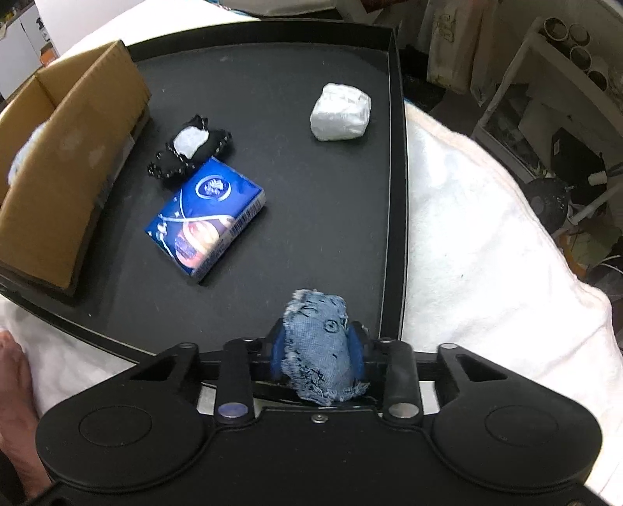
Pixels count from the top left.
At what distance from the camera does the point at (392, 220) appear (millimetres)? Estimated at 184 mm.
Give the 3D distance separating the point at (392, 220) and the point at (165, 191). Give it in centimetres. Around 16.7 cm, point to point.
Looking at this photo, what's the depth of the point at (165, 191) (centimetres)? It's roughly 19.6 cm from the lens.
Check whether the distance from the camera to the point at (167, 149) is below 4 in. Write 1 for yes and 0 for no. 0
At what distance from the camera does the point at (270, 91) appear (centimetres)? Roughly 23.4 cm from the viewpoint.
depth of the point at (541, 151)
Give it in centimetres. It's roughly 44.2 cm from the lens.
